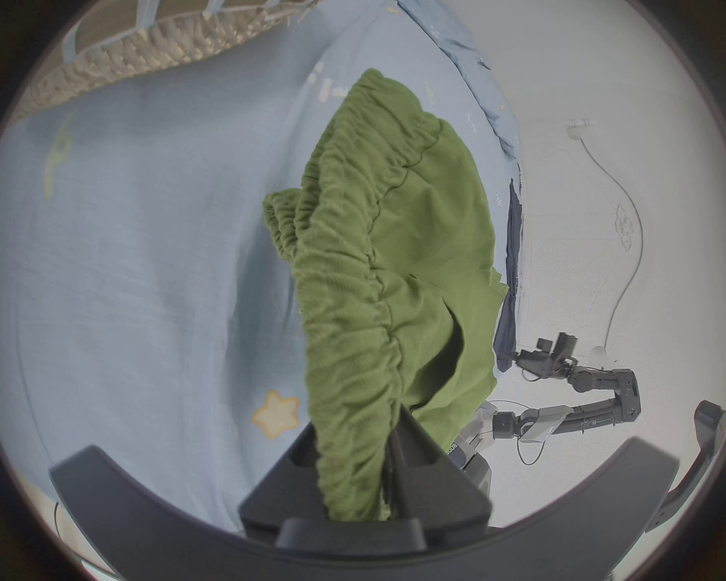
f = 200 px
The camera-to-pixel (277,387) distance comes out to 11.3 centimetres.
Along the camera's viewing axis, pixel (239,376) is 9.7 centimetres out.
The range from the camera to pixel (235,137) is 8.1 centimetres.
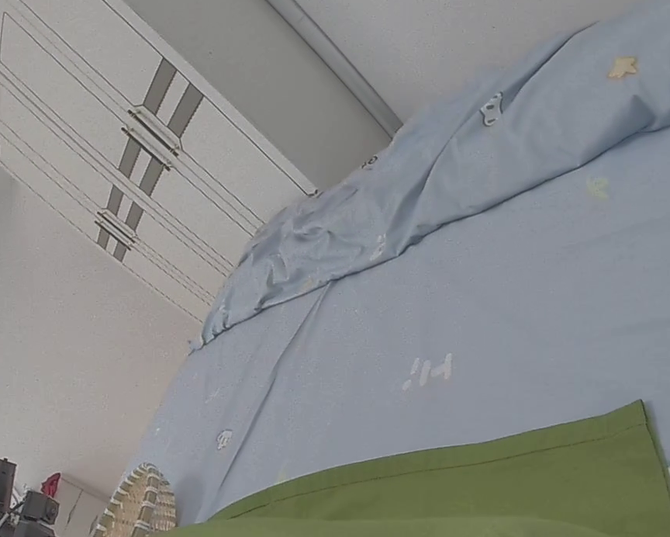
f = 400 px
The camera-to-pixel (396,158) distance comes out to 68.5 centimetres.
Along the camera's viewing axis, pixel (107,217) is 209.6 centimetres out.
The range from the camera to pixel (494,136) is 45.4 centimetres.
